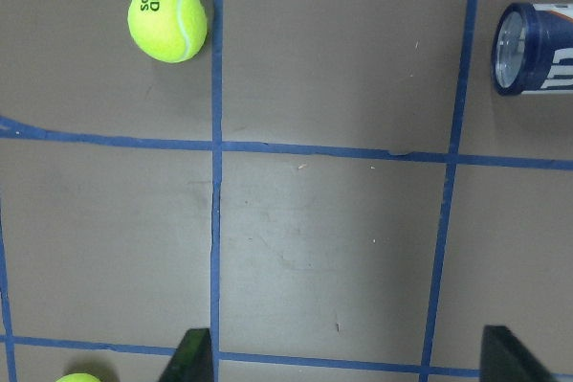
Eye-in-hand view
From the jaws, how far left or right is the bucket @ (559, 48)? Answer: right: 181 millimeters
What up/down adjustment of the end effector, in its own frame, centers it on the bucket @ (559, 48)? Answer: up: 139 millimeters
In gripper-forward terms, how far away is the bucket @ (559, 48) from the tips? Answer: roughly 237 millimeters
